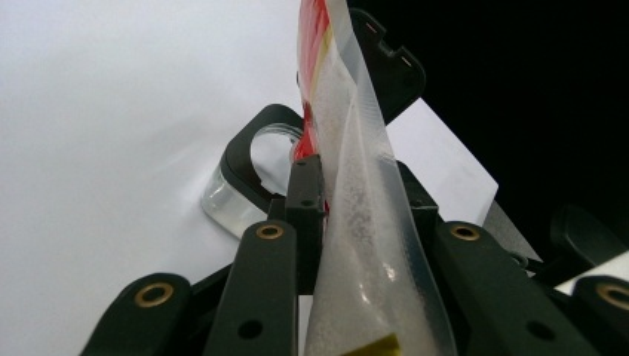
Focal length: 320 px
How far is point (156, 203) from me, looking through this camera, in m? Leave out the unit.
0.243
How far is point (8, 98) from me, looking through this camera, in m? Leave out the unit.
0.223
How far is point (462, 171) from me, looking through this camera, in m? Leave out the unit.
0.445
